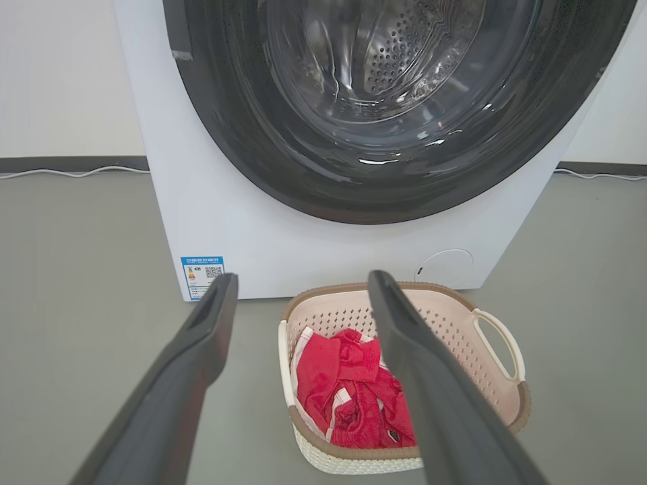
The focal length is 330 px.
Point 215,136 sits 363 mm from the camera.
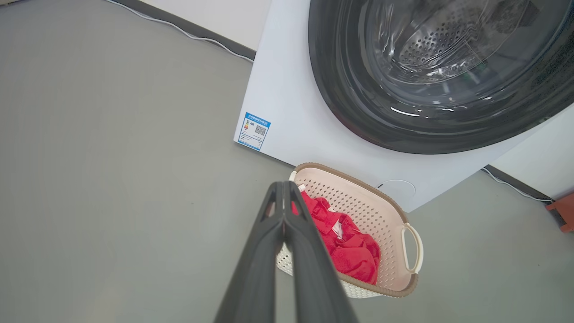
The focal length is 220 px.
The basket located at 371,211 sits 537 mm from the camera.
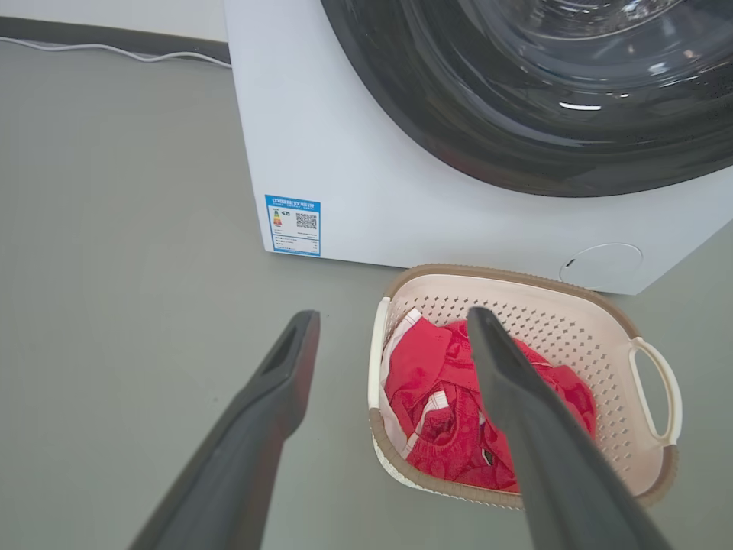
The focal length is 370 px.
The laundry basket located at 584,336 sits 420 mm from the camera.
